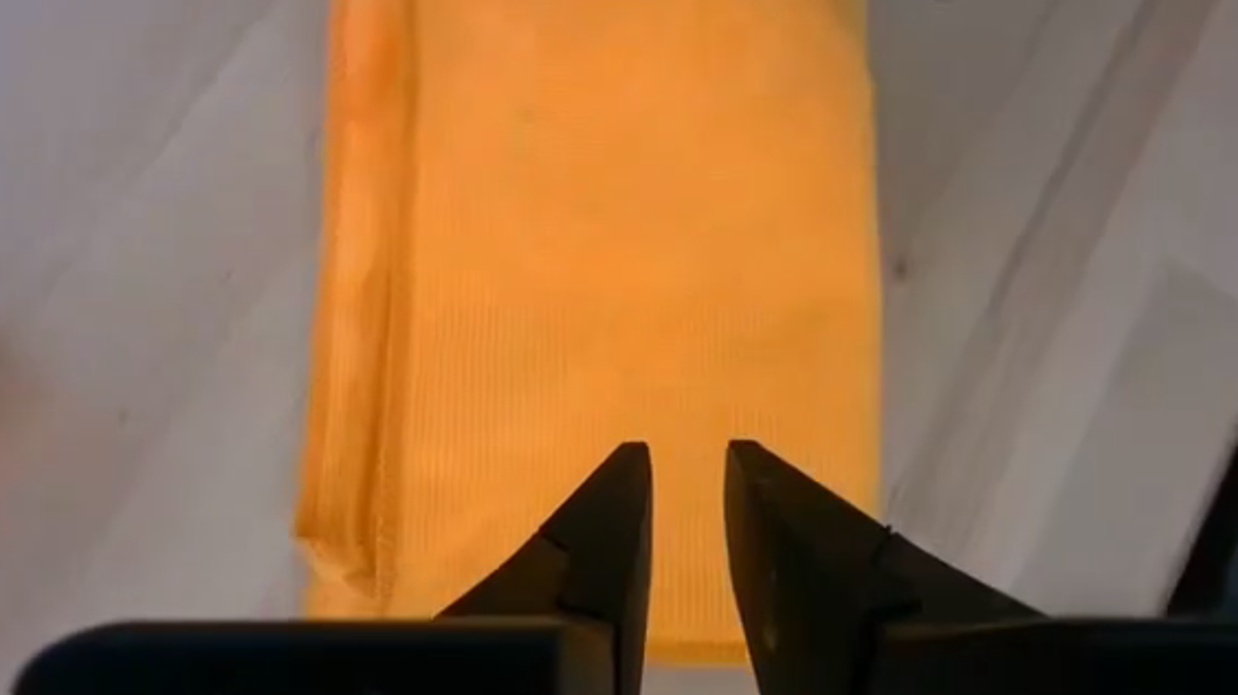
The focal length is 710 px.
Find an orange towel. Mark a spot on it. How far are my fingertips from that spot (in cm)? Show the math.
Where the fingertips would meet: pixel (676, 481), depth: about 11.0 cm
Orange towel: pixel (601, 249), depth: about 20.7 cm
Ahead = object depth - fingertip depth = 20.7 - 11.0 = 9.7 cm
Right of the fingertips: about -1.3 cm
Down from the fingertips: about -5.0 cm
Straight-line distance = sqrt(ahead^2 + right^2 + down^2) = sqrt(9.7^2 + (-1.3)^2 + (-5.0)^2) = 11.0 cm
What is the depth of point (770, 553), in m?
0.08
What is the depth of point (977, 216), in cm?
22.9
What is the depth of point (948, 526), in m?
0.21
